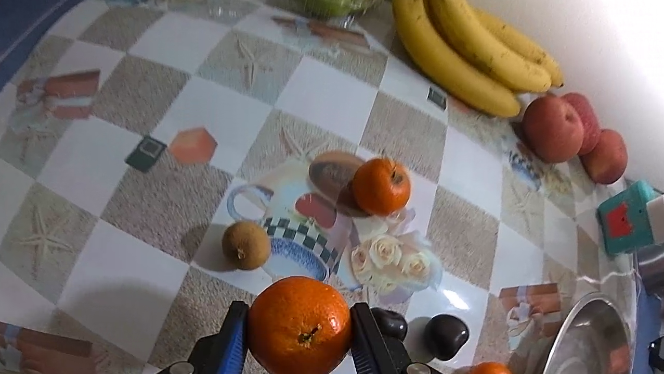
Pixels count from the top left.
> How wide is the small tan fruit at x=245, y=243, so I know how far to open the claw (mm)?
~26 mm
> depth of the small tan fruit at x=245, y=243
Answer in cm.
~16.2 cm
